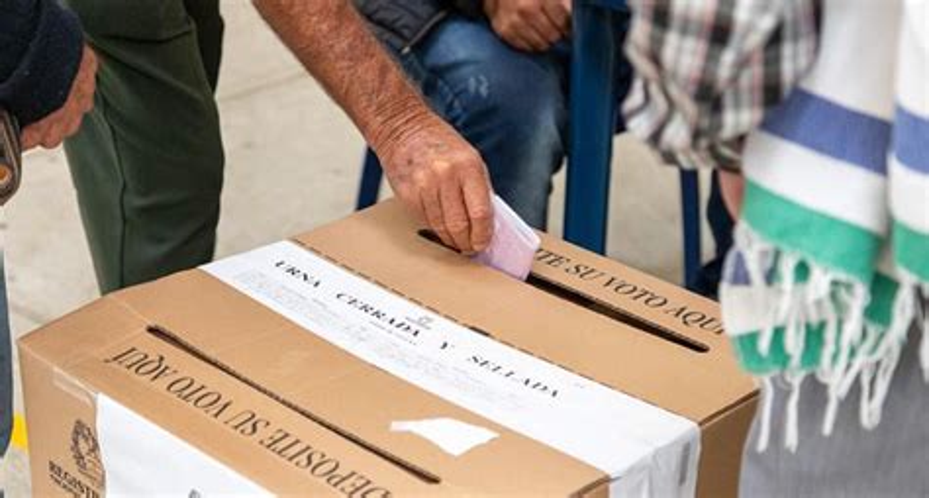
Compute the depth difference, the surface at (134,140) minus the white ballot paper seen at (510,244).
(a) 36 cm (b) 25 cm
a
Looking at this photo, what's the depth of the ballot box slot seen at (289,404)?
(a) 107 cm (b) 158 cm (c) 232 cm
b
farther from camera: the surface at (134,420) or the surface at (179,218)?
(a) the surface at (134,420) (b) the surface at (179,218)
b
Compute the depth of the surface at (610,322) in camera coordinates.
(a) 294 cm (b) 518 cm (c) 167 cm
c
